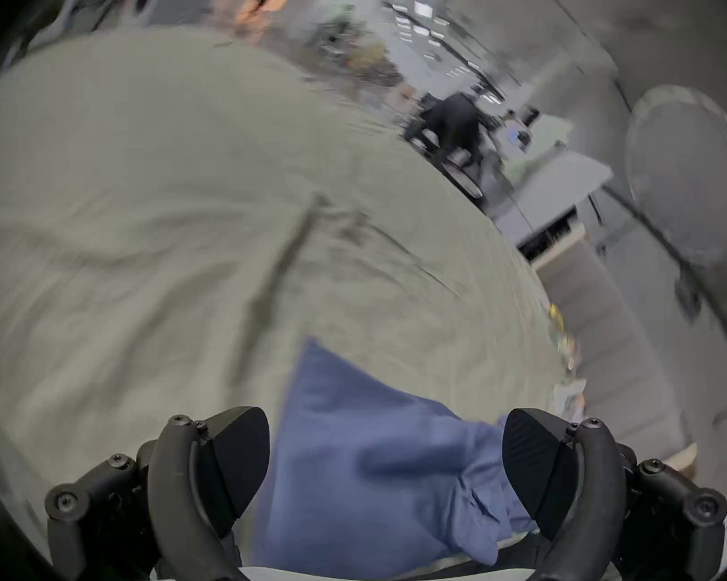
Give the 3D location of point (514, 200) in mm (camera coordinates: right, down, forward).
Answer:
(2174, -1323, 3173)

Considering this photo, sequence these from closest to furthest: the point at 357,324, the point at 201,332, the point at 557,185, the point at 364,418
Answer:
the point at 201,332 → the point at 364,418 → the point at 357,324 → the point at 557,185

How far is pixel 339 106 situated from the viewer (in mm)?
709

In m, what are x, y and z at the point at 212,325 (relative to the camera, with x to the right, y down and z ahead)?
(-0.107, 0.024, 0.162)

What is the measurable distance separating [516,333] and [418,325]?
1.196 ft

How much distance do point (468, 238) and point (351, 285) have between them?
1.686 feet

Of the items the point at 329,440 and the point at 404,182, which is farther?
the point at 404,182

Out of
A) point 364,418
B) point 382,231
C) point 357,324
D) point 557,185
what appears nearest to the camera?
point 364,418

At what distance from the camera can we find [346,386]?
19.6cm

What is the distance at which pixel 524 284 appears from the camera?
84.3 cm

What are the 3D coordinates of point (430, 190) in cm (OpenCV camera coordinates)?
(19.7, -30.1, 71.3)

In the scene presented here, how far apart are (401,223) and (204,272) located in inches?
13.59

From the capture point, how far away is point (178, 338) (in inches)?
5.60

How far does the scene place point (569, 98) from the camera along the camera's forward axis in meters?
3.342

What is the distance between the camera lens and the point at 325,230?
298 millimetres

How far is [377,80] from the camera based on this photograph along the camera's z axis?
4846mm

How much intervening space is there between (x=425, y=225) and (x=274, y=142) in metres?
0.326

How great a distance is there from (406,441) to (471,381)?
0.168 meters

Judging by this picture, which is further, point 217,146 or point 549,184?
point 549,184

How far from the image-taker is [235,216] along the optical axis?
22.8 cm

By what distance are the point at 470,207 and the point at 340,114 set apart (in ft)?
2.047

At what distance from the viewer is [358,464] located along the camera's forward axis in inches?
6.45
